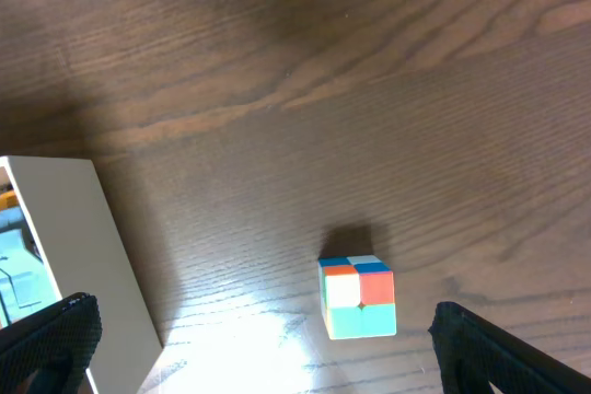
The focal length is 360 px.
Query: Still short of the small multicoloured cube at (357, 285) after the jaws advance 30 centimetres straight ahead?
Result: nope
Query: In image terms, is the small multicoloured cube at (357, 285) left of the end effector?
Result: nope
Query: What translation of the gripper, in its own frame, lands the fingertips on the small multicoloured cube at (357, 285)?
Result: right: 6.9 centimetres, then down: 9.8 centimetres, then forward: 14.0 centimetres
